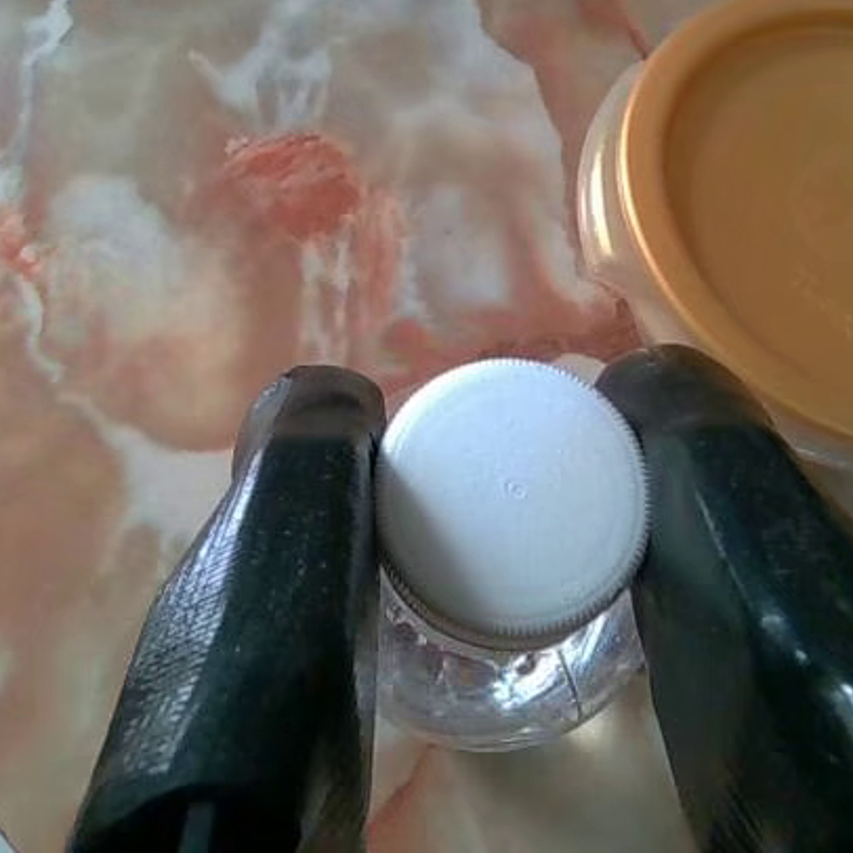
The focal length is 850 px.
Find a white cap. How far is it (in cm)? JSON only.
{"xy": [513, 522], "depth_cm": 7.8}
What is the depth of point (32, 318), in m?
0.234
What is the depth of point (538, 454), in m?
0.081
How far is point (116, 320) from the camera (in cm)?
23.5
